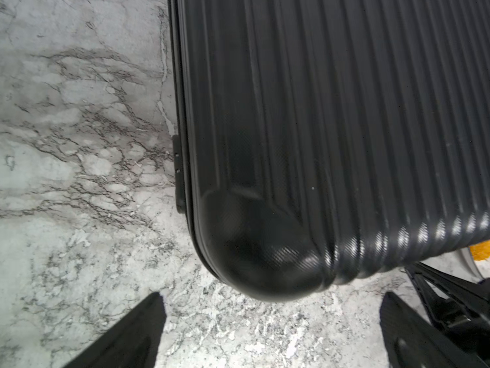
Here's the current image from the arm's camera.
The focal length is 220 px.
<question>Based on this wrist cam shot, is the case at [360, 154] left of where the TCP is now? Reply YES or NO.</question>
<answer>NO.</answer>
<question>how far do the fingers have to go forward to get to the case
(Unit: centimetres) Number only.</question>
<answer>6.6</answer>
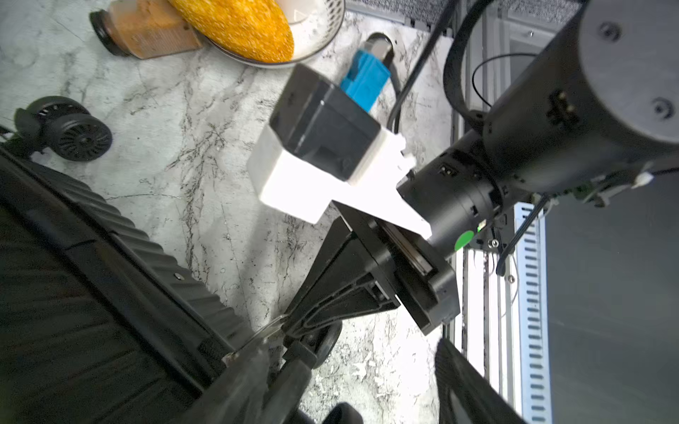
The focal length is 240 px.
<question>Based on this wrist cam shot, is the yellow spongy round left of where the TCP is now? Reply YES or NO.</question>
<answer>YES.</answer>
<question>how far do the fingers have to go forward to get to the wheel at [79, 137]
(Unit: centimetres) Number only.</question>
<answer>19.3</answer>
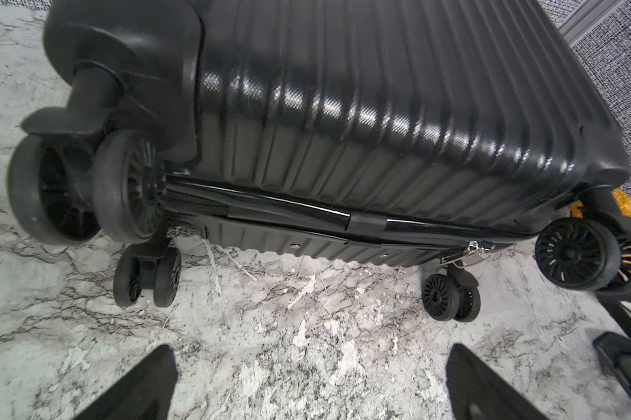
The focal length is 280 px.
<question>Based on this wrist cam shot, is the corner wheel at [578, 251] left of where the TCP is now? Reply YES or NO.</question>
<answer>NO.</answer>
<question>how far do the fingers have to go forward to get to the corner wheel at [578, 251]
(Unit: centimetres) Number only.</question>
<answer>10.2</answer>
